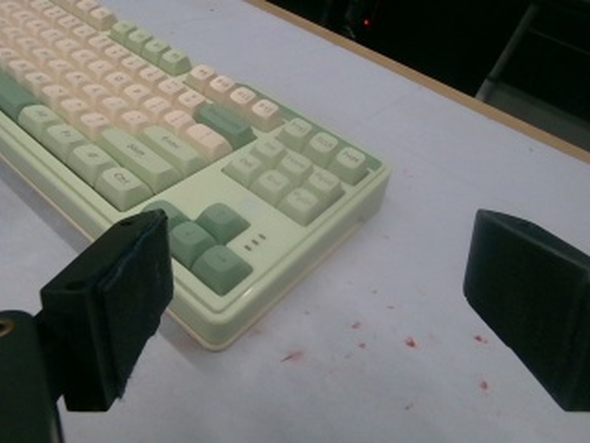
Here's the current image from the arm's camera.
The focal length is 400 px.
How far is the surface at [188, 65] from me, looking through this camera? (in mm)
284 millimeters

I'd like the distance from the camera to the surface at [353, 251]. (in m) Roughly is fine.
0.23 meters

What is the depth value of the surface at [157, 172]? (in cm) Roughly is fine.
20 centimeters

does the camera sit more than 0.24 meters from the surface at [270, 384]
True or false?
false

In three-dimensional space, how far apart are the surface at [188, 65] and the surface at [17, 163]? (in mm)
132 millimeters

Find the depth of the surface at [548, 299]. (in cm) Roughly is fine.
8 centimeters

